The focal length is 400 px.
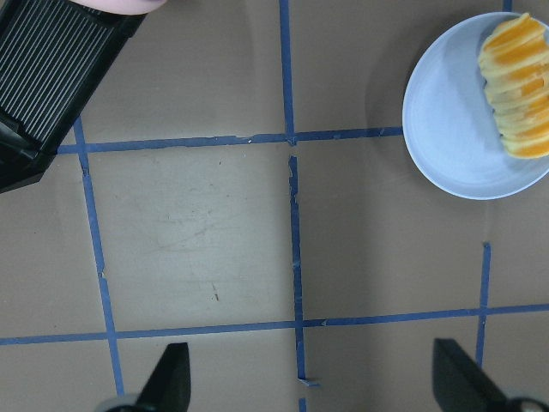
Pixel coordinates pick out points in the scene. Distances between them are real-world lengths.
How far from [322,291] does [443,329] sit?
0.170 m

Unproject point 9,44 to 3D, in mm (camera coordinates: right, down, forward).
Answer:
(-282, -172, 417)

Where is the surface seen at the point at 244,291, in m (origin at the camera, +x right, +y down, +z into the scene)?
(-0.041, 0.105, 0.500)

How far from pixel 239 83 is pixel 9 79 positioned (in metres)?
0.247

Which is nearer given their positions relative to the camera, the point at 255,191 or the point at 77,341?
the point at 255,191

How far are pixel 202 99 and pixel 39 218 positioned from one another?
0.239m

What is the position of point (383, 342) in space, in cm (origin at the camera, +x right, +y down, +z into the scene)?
(14.1, 17.7, 52.3)

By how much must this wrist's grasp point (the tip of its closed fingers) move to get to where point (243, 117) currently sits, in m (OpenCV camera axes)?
(-0.050, -0.160, 0.290)

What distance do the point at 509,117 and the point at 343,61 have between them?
0.187 meters

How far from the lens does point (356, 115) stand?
45.4 centimetres

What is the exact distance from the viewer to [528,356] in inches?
21.13

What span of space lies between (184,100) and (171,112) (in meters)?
0.020

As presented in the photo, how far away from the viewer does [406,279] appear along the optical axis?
1.652 ft

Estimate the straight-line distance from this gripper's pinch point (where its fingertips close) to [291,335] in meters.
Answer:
0.372

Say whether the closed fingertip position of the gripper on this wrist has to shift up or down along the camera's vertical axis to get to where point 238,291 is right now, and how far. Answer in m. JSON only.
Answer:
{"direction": "down", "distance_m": 0.048}

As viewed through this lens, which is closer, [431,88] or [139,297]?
[431,88]

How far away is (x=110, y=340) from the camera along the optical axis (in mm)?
510

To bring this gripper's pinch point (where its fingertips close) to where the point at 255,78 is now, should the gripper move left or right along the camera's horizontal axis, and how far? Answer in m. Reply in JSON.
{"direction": "left", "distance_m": 0.036}

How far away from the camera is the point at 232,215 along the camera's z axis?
0.477 m

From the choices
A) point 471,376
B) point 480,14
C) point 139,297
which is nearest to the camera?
point 471,376

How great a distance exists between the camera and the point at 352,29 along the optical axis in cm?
43.2

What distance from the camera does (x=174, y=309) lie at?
503mm

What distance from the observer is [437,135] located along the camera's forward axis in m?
0.456

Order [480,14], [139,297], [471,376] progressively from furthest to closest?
[139,297]
[480,14]
[471,376]

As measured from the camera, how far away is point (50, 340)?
50.7cm

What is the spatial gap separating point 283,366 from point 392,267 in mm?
194

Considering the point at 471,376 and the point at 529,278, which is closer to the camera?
the point at 471,376
